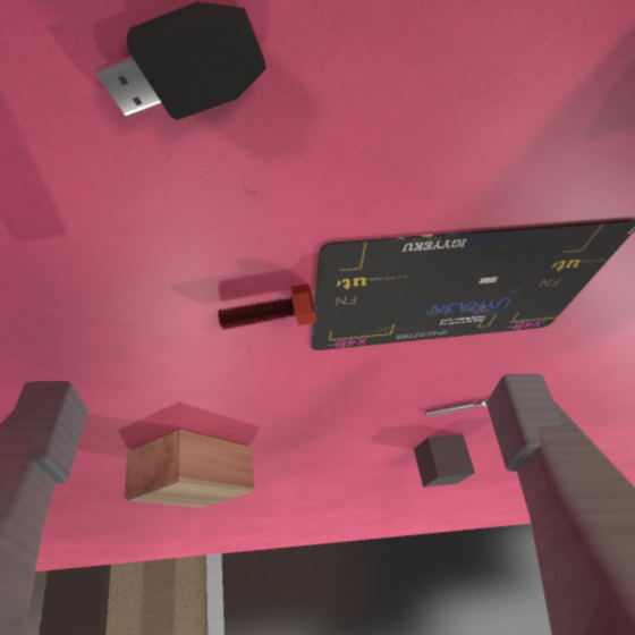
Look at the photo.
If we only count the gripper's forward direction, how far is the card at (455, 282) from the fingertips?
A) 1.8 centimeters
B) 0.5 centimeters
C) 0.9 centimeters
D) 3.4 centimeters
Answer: D
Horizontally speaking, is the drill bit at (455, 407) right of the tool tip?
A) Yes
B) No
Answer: A
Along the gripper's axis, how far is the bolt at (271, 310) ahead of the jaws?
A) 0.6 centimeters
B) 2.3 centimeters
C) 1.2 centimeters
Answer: B
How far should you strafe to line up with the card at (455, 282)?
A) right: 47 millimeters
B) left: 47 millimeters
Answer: A
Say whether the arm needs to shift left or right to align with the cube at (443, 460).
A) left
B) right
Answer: B
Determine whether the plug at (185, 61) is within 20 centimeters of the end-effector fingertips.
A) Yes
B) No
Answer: A
